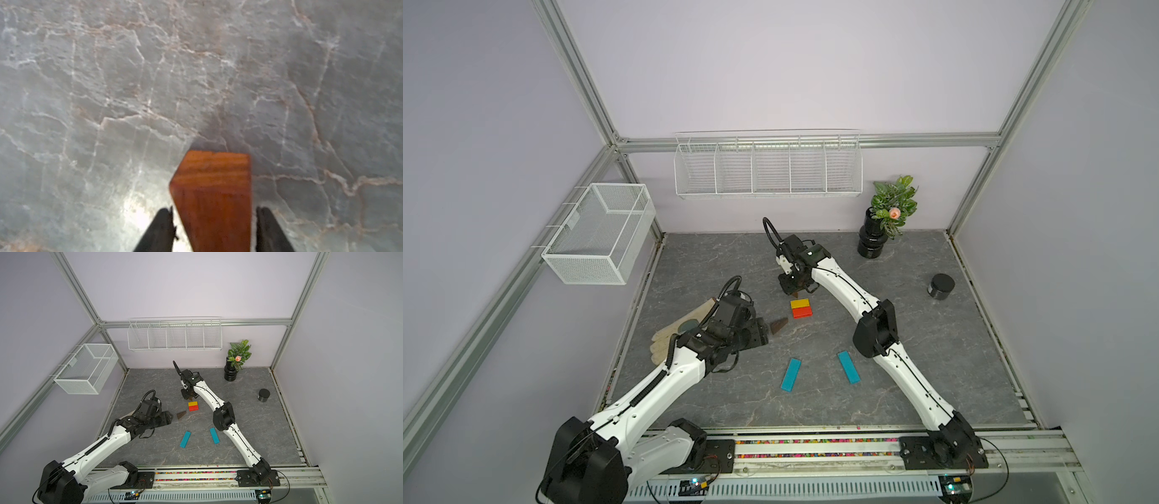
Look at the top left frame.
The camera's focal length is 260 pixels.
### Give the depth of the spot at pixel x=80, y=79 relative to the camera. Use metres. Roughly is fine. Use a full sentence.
The spot at pixel x=80, y=79 sits 0.11 m from the camera.

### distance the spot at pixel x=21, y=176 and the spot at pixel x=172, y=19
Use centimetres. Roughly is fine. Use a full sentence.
The direct distance between the spot at pixel x=21, y=176 and the spot at pixel x=172, y=19 works out to 10 cm.

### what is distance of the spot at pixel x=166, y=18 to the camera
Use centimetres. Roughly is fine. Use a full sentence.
The estimated depth of the spot at pixel x=166, y=18 from the camera is 10 cm.

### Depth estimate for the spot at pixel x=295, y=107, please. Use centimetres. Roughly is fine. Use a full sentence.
Seen from the camera, the spot at pixel x=295, y=107 lies at a depth of 10 cm.

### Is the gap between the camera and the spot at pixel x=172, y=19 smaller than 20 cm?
Yes.

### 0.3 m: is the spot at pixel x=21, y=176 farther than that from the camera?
No.

